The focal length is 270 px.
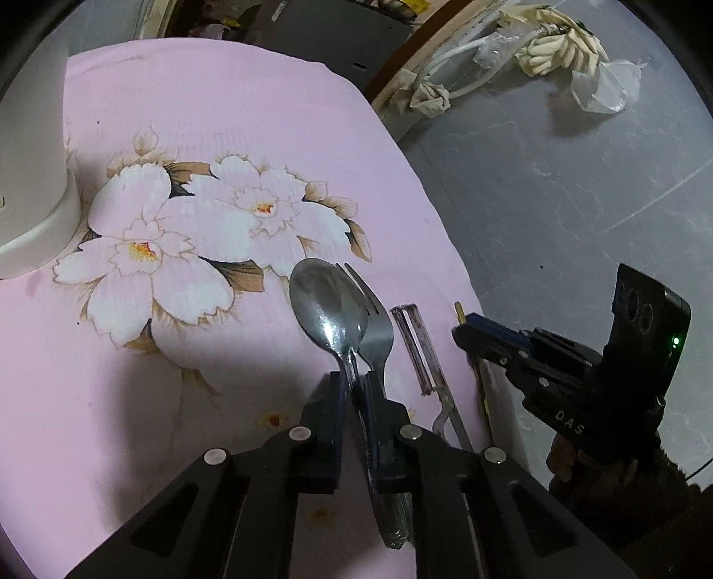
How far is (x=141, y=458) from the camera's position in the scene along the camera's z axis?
68 millimetres

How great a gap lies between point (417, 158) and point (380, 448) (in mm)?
888

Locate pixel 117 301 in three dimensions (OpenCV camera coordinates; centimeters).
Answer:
(-9.7, -0.4, 8.3)

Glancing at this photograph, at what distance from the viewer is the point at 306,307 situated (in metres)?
0.128

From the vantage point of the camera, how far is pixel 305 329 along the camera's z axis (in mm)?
125

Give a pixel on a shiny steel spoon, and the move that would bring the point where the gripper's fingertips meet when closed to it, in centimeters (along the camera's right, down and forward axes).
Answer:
(323,303), offset (-1.4, -3.8, 0.1)

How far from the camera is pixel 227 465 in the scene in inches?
2.43

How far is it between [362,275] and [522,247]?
1.851 ft

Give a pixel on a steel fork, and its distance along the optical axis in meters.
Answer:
(374,330), 0.140 meters

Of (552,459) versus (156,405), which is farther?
(552,459)

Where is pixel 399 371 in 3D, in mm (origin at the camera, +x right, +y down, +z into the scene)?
(26, 34, 146)

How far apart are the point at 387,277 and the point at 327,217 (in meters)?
0.056

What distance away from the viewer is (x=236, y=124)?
15.6 cm

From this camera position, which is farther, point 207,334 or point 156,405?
point 207,334

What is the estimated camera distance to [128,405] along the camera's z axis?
2.87 inches

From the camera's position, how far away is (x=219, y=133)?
0.146 metres

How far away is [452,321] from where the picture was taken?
7.57 inches
